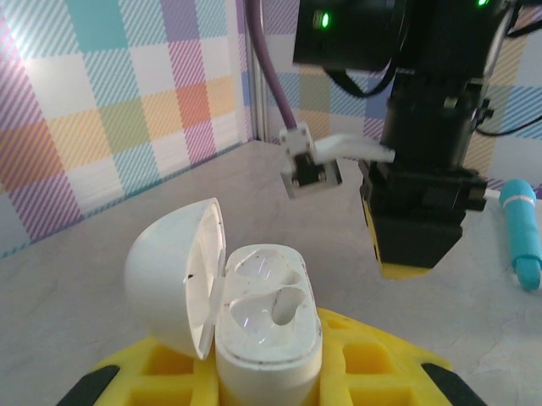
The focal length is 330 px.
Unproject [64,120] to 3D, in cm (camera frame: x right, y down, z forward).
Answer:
(-32.8, -13.6, 53.7)

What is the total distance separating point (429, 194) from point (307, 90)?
68.3cm

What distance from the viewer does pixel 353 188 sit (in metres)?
0.620

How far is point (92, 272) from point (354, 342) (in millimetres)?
460

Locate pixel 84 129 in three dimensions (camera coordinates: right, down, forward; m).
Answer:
(-0.312, -0.127, 0.565)

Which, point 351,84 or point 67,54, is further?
point 67,54

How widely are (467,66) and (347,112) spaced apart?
2.023 ft

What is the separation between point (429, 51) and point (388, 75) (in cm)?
2.9

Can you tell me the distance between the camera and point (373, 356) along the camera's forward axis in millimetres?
67

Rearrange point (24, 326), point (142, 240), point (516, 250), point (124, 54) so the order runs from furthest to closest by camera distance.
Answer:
point (124, 54) > point (516, 250) > point (24, 326) > point (142, 240)

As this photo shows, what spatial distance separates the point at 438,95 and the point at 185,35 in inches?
24.54

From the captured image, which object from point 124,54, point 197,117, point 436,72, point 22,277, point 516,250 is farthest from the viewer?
point 197,117

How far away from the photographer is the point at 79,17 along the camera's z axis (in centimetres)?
51.8

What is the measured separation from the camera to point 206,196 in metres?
0.627

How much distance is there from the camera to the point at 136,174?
2.196 ft

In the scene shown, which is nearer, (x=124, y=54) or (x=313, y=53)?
(x=313, y=53)

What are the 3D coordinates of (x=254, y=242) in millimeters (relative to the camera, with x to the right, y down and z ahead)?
(-17, 56, 488)

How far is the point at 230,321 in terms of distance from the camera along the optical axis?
0.063 m

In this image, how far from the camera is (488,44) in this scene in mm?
184

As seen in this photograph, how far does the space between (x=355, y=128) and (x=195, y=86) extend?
38.2cm

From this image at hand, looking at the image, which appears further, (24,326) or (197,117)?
(197,117)

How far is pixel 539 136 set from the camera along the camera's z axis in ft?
1.917

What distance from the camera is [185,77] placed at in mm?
712
